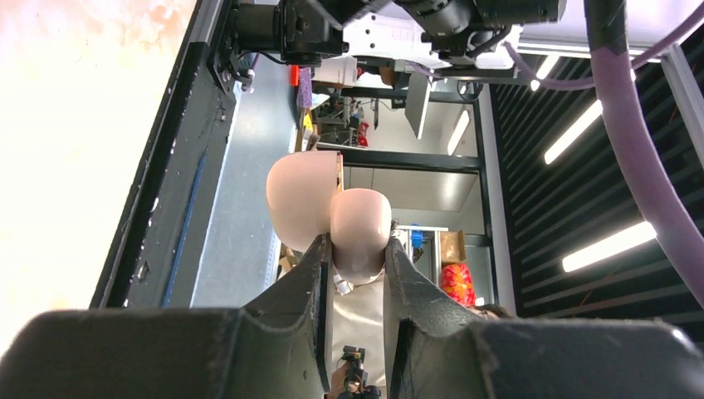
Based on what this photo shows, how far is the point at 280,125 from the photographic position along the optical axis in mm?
832

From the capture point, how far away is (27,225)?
20.5cm

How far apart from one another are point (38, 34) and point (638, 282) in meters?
3.26

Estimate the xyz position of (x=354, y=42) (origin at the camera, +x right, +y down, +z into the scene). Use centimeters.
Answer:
(-0.5, -21.1, 48.2)

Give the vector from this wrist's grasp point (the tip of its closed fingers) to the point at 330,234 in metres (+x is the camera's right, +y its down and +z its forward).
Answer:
(-0.011, -0.006, -0.012)

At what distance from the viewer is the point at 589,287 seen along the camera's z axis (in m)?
2.98

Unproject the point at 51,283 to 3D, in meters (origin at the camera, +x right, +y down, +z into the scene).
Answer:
(-0.193, 0.052, 0.223)

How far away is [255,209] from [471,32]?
485 millimetres

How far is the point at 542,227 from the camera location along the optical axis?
3762 mm

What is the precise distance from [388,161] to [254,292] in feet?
13.97

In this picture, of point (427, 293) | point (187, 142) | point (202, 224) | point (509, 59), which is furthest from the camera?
point (509, 59)

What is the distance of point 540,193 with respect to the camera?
3875mm

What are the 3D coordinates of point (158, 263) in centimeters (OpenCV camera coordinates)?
(-19.3, 6.2, 34.5)

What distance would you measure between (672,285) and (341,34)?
9.179ft

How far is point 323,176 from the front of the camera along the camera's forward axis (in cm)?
13.3

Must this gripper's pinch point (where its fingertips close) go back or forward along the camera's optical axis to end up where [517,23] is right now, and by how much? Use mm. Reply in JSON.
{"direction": "forward", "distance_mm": 119}

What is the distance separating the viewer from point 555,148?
3.56 metres

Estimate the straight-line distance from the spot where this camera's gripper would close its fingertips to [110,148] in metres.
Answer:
0.23

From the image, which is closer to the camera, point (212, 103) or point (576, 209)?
point (212, 103)

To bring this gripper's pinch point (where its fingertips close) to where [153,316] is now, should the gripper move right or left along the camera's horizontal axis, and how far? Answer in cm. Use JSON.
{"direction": "left", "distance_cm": 2.0}

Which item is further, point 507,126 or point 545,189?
point 507,126

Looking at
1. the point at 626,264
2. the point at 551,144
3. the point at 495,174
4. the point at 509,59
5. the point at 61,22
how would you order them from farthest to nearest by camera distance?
the point at 495,174 → the point at 551,144 → the point at 626,264 → the point at 509,59 → the point at 61,22

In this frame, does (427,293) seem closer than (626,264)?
Yes

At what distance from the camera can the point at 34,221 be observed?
0.684 ft

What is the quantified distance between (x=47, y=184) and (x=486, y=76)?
1.808 feet

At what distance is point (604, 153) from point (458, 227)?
1.92 meters

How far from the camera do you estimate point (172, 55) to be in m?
0.35
